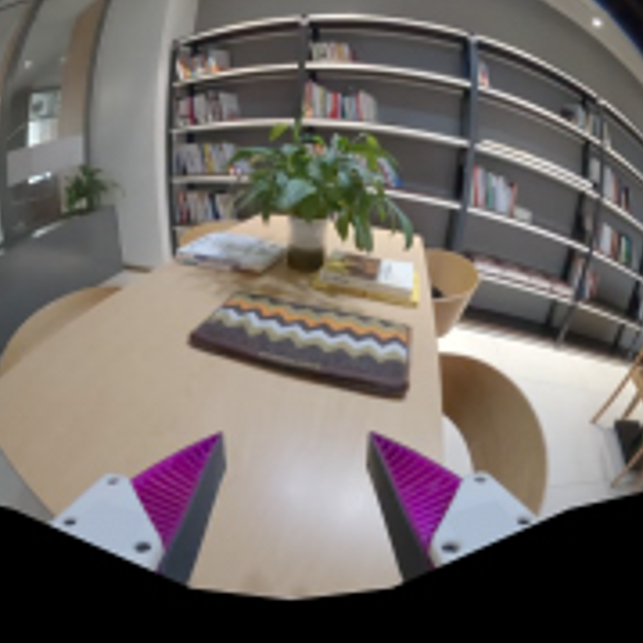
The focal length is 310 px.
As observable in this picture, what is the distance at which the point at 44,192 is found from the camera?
1715 mm

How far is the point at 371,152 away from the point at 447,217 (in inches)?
65.15

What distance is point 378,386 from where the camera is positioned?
0.42 metres

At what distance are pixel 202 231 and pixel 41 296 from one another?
1.73m

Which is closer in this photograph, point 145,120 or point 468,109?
point 468,109

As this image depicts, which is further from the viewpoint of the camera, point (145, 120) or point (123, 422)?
point (145, 120)

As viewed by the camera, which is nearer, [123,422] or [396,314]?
[123,422]

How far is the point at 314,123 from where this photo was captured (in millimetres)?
1712

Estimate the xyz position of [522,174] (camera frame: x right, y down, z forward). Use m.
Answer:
(1.474, -1.026, 1.703)

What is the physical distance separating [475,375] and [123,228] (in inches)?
113.15

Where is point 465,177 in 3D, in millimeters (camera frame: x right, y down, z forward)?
(915, -878, 1659)

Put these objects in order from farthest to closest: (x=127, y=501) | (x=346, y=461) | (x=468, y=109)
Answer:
(x=468, y=109)
(x=346, y=461)
(x=127, y=501)

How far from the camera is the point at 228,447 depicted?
325 millimetres

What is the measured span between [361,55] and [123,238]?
8.243 feet

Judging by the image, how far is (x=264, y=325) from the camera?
517mm

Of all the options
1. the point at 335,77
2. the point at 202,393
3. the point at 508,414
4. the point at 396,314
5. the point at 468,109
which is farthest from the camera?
the point at 335,77

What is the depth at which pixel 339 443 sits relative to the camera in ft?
1.13

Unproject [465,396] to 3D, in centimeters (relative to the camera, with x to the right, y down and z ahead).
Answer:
(28.5, 14.7, 56.0)

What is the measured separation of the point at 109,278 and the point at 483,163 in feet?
10.49

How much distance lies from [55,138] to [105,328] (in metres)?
2.79

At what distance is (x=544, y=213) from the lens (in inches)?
70.27

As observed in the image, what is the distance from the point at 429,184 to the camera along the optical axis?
6.517ft

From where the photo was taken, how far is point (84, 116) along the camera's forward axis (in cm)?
177.5
